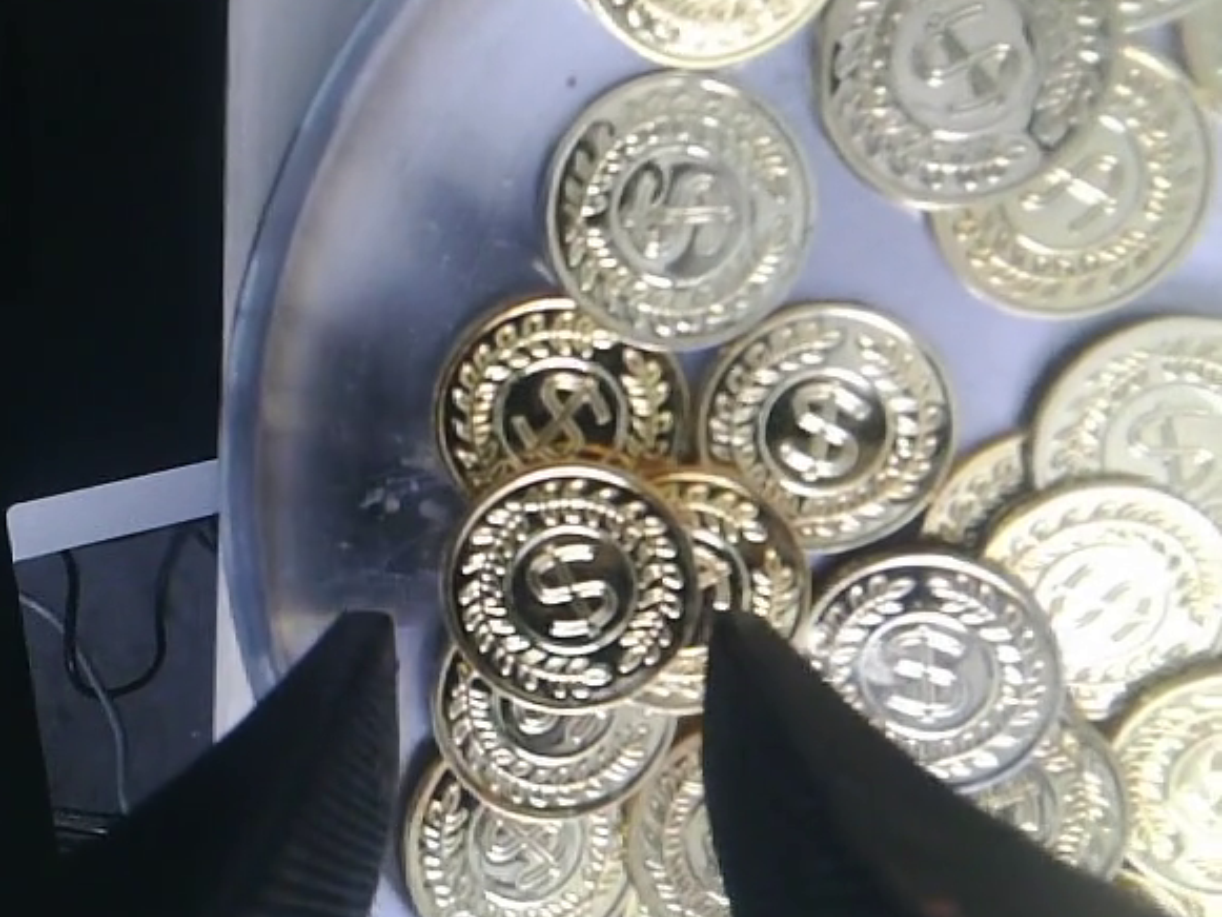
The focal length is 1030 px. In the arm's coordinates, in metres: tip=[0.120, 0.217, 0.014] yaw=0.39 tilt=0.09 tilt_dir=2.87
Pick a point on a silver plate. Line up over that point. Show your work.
Silver plate: at (402, 223)
Spot straight below the gripper: (565, 616)
Offset right in the image: about -0.022 m
Offset up in the image: about 0.050 m
Image right, in the arm's axes = (cos(yaw), sin(yaw)) = (cos(0.39), sin(0.39)) = (0.925, 0.380)
Image up, in the arm's axes = (-sin(yaw), cos(yaw)) = (-0.380, 0.925)
Move = offset right * image right + offset up * image up = -0.022 * (0.925, 0.380) + 0.050 * (-0.380, 0.925) = (-0.039, 0.038) m
New position = tip + move = (0.120, 0.217) + (-0.039, 0.038) = (0.081, 0.255) m
Distance to move = sqrt((-0.039)^2 + 0.038^2) = 0.054 m
Already lined up (within 0.02 m)? 0.054 >= 0.02, so no
